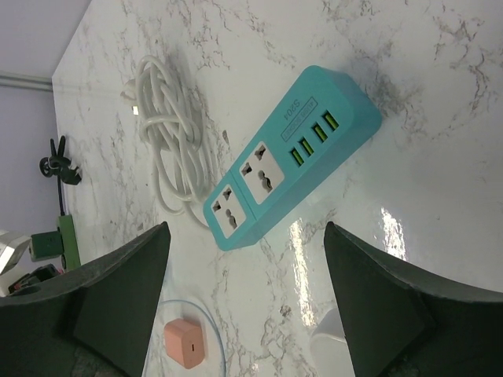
- If a divider is placed between the pink charger cube at pixel (184, 343) and the teal power strip, on which side of it in the image does the teal power strip end up, left or right?
- Right.
- Considering only the pink charger cube at pixel (184, 343) and the teal power strip, is the pink charger cube at pixel (184, 343) in the background or the foreground?
- The background.
- If a radar at the camera scanned the scene, which of the pink charger cube at pixel (184, 343) or the teal power strip would give the shorter echo delay?
- The teal power strip.
- A tool is carried from the teal power strip straight over to the pink charger cube at pixel (184, 343). Does it head right or left in the picture?
- Left.
- Scanning this photo from top to bottom, which of the teal power strip or the pink charger cube at pixel (184, 343) do you reach last?
- The pink charger cube.
